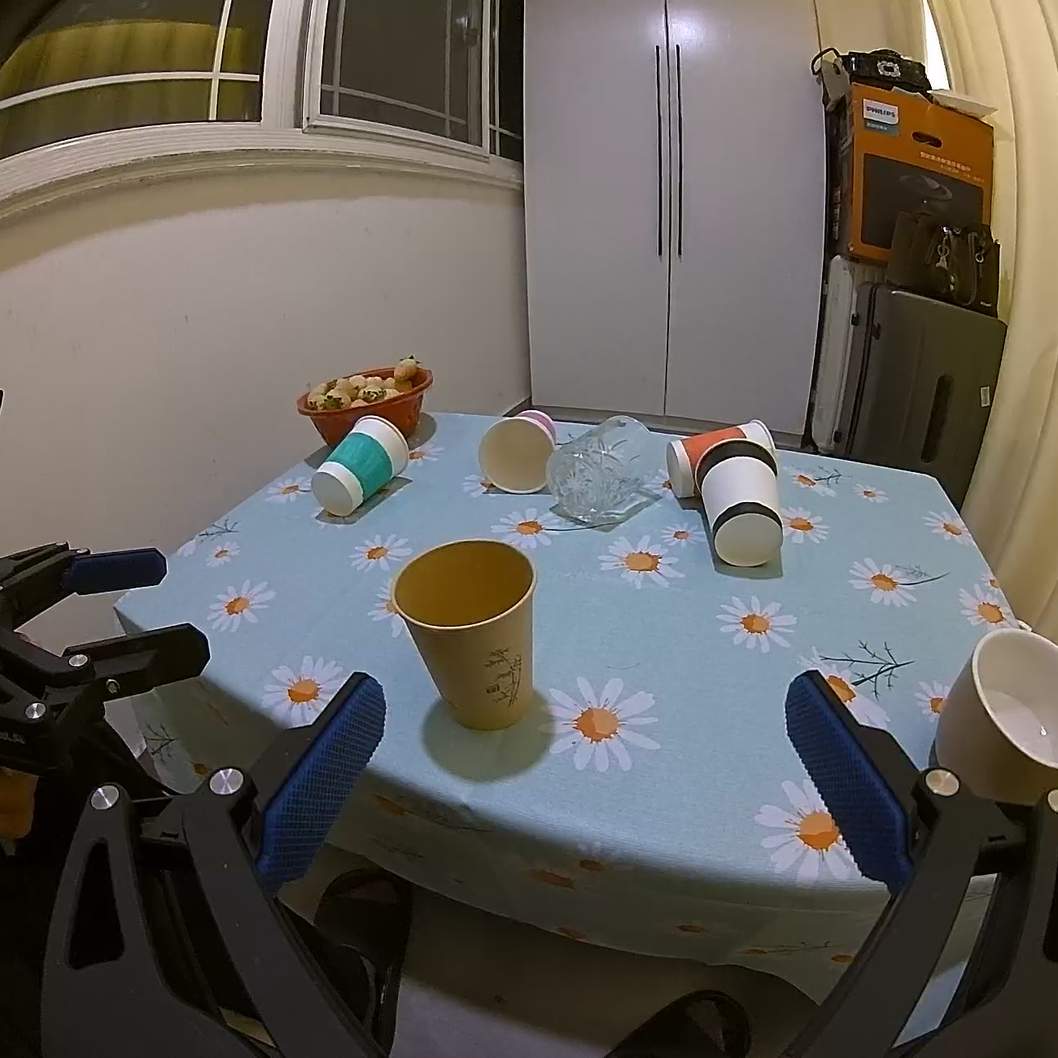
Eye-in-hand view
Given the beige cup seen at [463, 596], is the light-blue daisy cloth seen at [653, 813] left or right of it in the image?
right
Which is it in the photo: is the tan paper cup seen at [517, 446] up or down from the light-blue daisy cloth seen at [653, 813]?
up
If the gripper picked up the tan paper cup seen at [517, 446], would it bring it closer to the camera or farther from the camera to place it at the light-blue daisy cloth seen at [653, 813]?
closer
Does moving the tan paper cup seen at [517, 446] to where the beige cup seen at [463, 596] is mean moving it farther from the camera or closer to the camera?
closer
